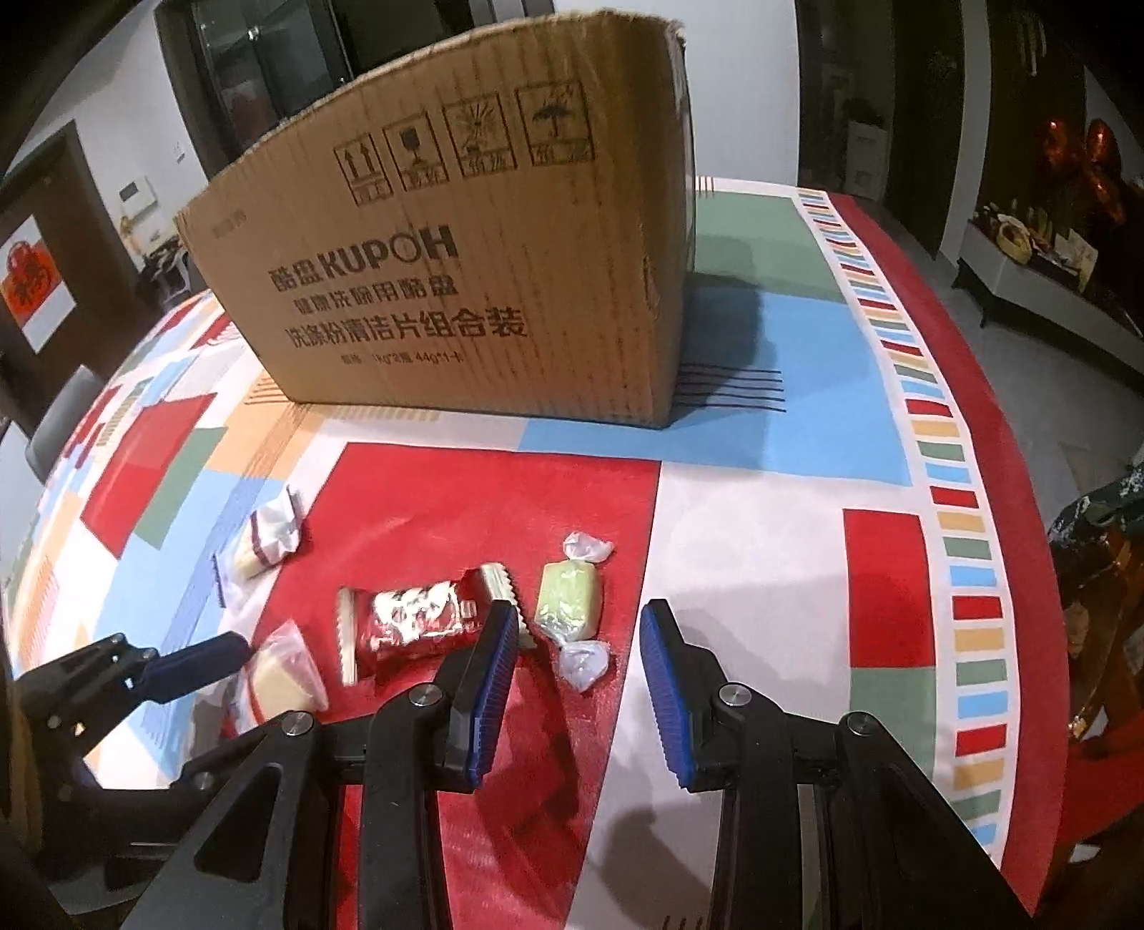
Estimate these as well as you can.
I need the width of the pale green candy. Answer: ~0.8 inches.
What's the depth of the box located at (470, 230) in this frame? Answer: ~4.5 inches.
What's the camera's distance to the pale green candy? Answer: ~5.3 inches.
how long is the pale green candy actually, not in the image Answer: ~1.1 inches.
